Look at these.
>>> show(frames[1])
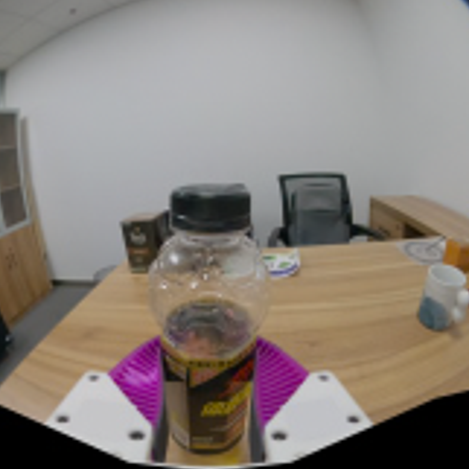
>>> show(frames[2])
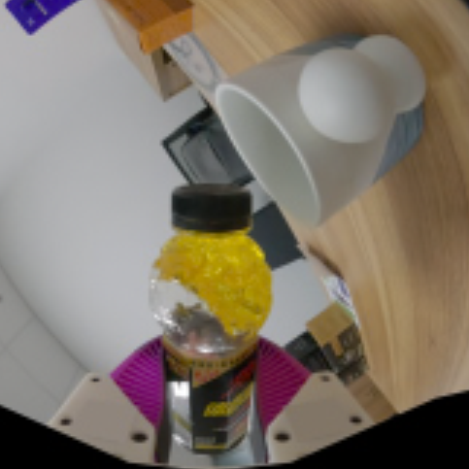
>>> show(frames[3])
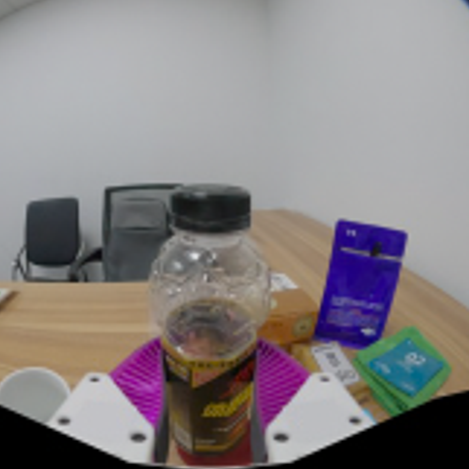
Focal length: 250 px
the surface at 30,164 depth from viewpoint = 4 feet
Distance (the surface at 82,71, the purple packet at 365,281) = 6 feet
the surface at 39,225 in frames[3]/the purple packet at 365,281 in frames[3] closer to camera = the purple packet at 365,281 in frames[3]
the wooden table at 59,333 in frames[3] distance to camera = 1 foot
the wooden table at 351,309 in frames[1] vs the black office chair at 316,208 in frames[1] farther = the black office chair
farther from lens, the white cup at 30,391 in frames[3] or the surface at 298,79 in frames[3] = the surface at 298,79 in frames[3]
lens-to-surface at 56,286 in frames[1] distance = 7 feet
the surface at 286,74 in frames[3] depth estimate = 4 feet
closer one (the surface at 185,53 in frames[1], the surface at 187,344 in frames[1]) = the surface at 187,344 in frames[1]
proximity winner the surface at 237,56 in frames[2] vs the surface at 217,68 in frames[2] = the surface at 237,56 in frames[2]
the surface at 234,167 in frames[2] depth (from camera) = 4 feet
